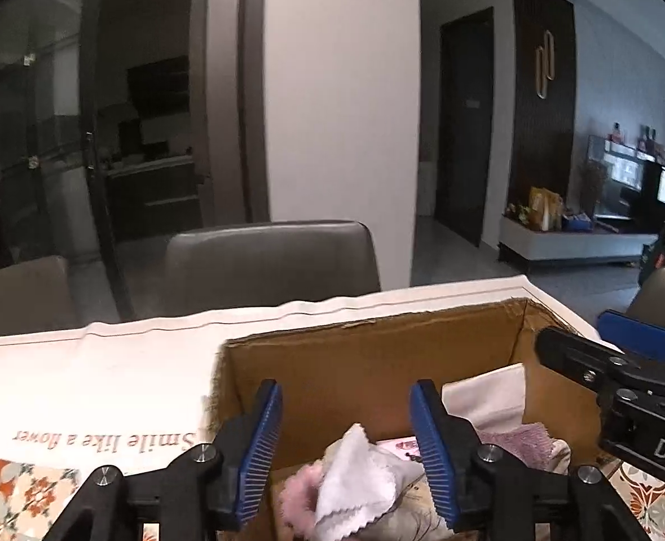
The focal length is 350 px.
The open cardboard box near 351,362 or the white runner near 69,379: which one is nearer the camera?
=> open cardboard box
Can you tell me which is farther away, the folded white cloth near 489,396 or pixel 623,285?
=> pixel 623,285
Depth estimate for pixel 419,282, please. Report lengths in cm. Just the number.
=> 221
